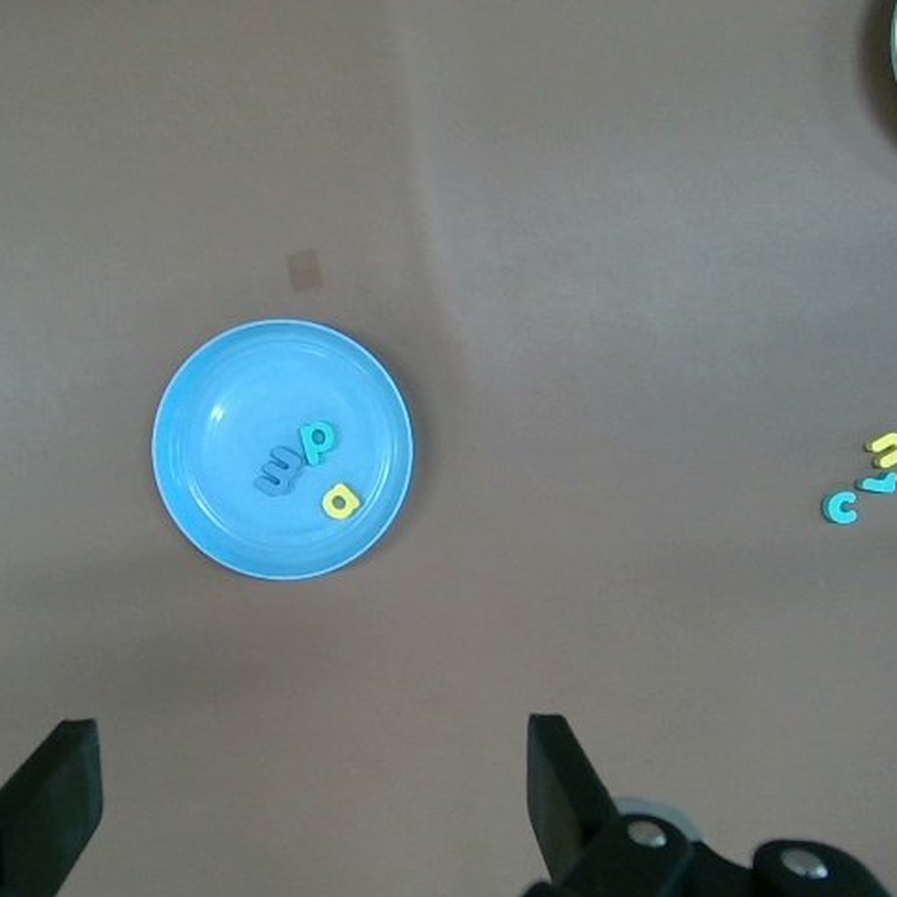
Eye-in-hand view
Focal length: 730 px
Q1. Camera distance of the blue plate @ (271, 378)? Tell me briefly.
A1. In camera coordinates, the blue plate @ (271, 378) has a depth of 56.1 cm.

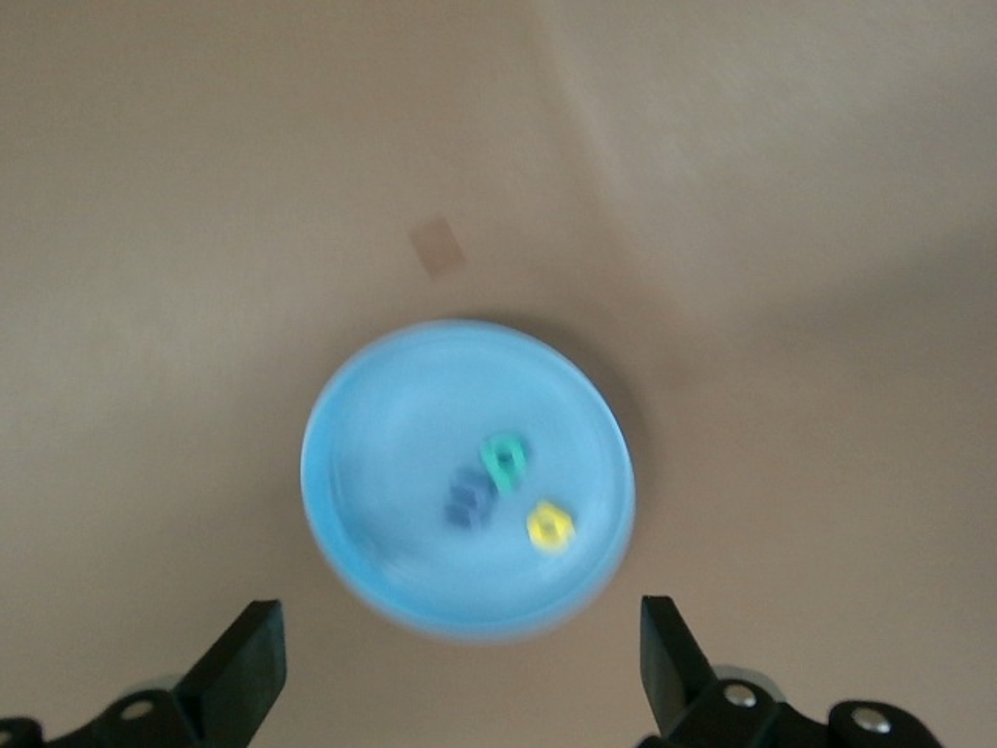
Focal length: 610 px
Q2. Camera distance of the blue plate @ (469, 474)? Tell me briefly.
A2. In camera coordinates, the blue plate @ (469, 474) has a depth of 37.1 cm.

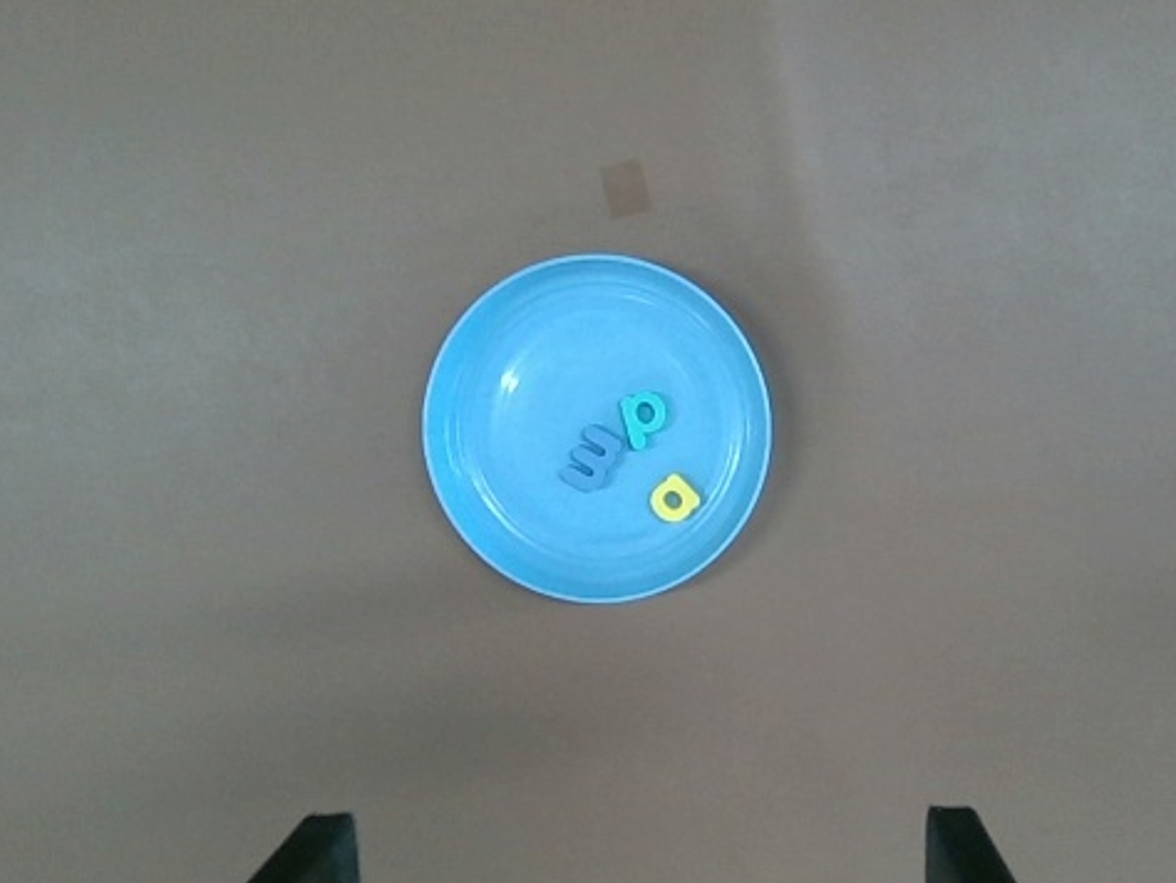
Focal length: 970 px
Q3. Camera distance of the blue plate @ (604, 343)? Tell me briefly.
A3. In camera coordinates, the blue plate @ (604, 343) has a depth of 55.6 cm.

